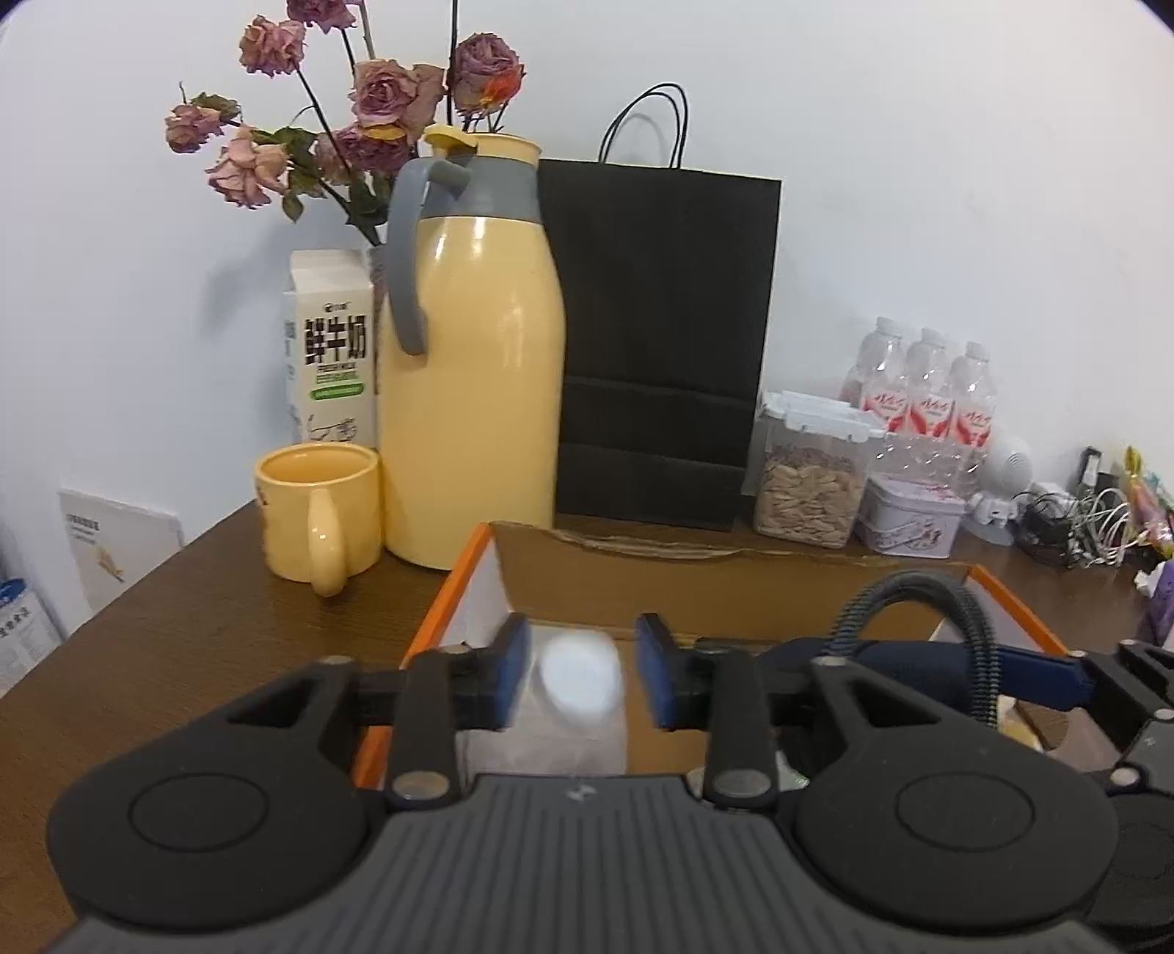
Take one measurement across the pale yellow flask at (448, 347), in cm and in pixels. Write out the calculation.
True span ≈ 13.5 cm
Endpoints: (376, 344), (564, 353)
Apparent span = √((564 − 376)² + (353 − 344)²) = 188 px
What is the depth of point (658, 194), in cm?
42.8
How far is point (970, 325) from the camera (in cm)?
52.0
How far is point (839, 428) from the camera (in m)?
0.439
